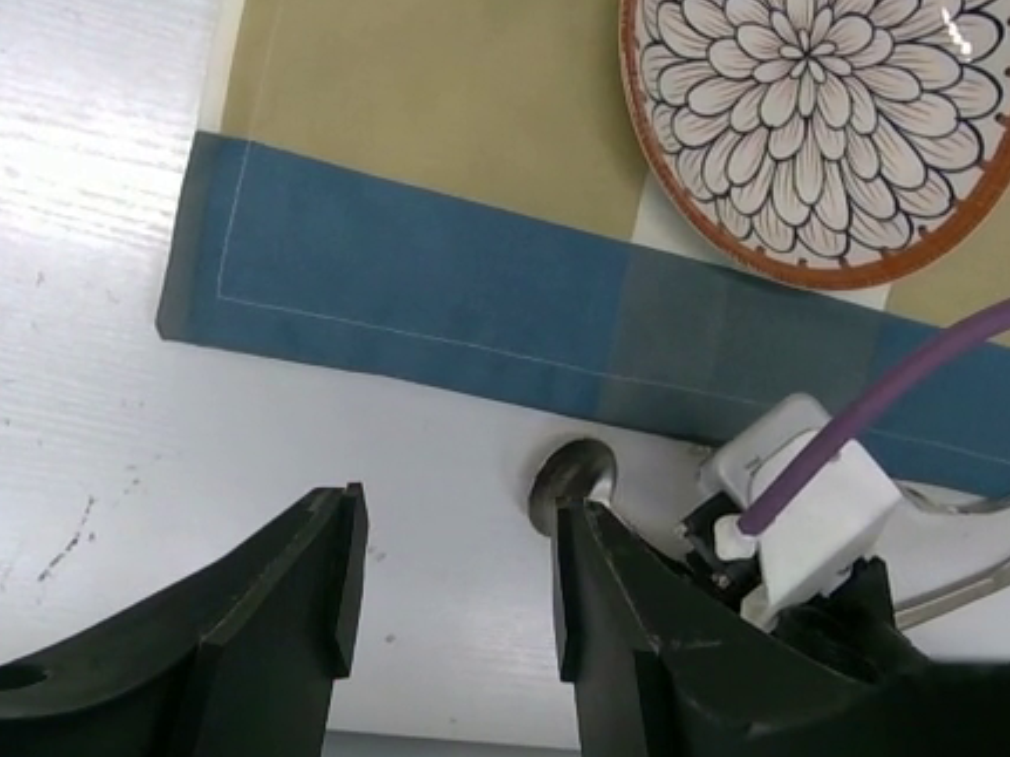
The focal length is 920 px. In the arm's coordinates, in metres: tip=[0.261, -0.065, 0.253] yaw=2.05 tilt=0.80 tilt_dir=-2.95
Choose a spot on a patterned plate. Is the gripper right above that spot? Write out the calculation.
Patterned plate: at (835, 3)
Going straight down, the gripper lands at: (314, 379)
Offset right in the picture ≈ 0.230 m
Offset up in the picture ≈ 0.165 m
Picture right, in the arm's axes = (cos(yaw), sin(yaw)) = (cos(2.05), sin(2.05)) = (-0.461, 0.887)
Picture up, in the arm's axes = (-sin(yaw), cos(yaw)) = (-0.887, -0.461)
Move = offset right · picture right + offset up · picture up = 0.230 · (-0.461, 0.887) + 0.165 · (-0.887, -0.461) = (-0.252, 0.128) m
New position = tip + move = (0.261, -0.065) + (-0.252, 0.128) = (0.009, 0.063) m
Length of the move = √((-0.252)² + 0.128²) = 0.283 m
Lined up (within 0.02 m)? 0.283 ≥ 0.02, so no
